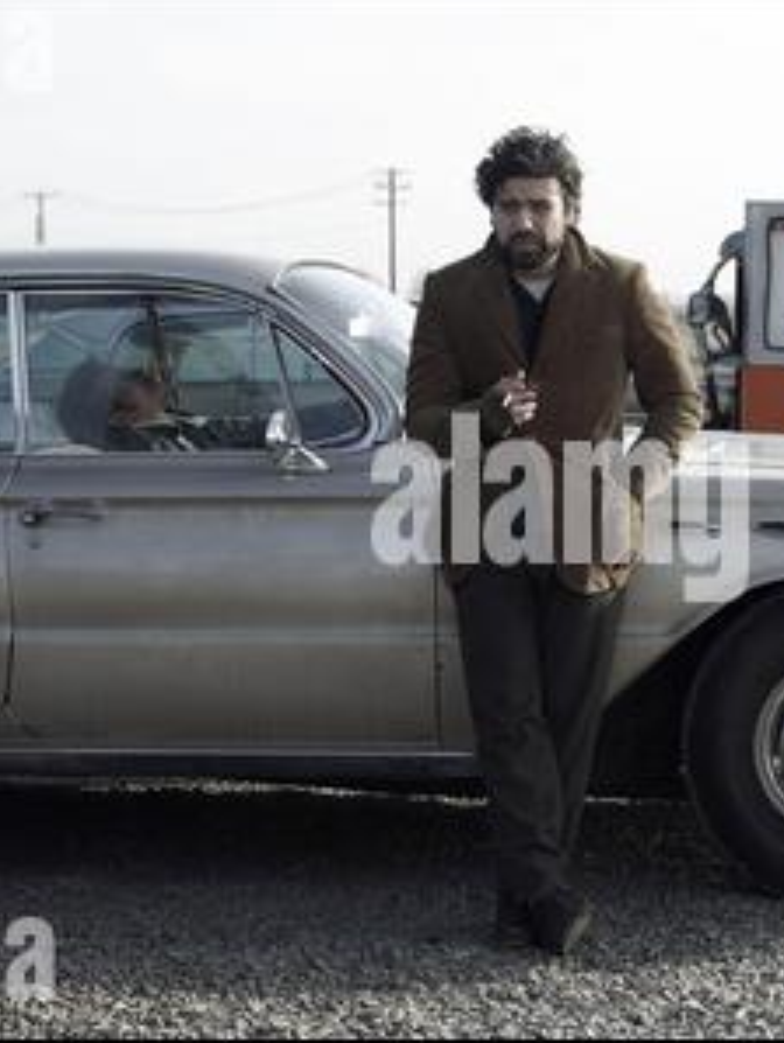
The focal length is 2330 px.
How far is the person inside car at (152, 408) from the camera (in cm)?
561.7
